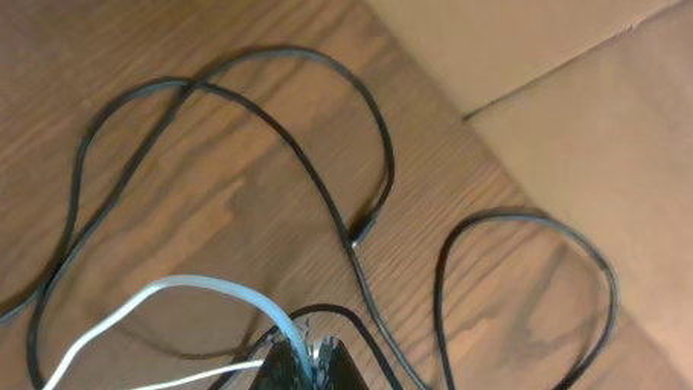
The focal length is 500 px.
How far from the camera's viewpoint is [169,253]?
30.4 cm

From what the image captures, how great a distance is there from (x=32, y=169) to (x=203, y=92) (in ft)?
0.383

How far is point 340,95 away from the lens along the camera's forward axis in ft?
1.164

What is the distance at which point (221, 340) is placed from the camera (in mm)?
306

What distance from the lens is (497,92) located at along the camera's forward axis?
0.340 metres

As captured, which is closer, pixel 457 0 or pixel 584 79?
pixel 584 79

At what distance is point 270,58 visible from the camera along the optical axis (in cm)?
34.3

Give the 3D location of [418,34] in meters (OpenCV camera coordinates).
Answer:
(0.049, -0.112, 0.355)

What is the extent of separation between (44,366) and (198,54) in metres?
0.218

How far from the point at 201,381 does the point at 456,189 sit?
22.1 centimetres

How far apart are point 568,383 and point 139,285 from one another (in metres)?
0.316

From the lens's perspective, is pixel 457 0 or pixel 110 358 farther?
pixel 457 0

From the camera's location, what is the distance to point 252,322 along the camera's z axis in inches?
12.35

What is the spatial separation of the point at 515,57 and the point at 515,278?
16.1cm

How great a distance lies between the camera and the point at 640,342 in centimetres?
40.2

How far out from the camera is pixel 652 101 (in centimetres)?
26.4

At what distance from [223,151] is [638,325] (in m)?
0.345

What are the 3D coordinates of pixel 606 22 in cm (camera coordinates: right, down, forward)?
(12.5, -8.3, 25.2)

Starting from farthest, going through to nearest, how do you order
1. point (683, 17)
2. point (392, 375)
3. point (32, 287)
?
1. point (392, 375)
2. point (32, 287)
3. point (683, 17)

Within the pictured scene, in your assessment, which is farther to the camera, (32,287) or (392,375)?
(392,375)

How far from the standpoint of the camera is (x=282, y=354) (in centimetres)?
8.7

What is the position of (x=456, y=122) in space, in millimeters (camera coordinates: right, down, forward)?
(81, -54, 380)

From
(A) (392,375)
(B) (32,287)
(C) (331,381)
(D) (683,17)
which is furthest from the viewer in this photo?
(A) (392,375)
